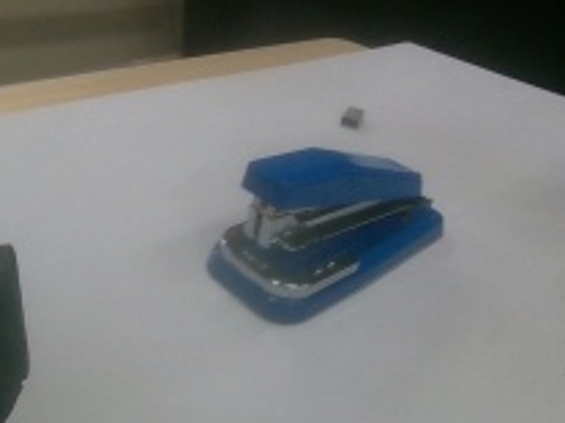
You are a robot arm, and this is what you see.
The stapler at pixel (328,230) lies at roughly 273 mm from the camera.
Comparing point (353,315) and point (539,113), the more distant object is point (539,113).
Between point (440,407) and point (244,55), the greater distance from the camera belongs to point (244,55).
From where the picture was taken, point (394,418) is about 217 mm away.
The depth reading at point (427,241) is 320 mm.
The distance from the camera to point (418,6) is 964 mm.
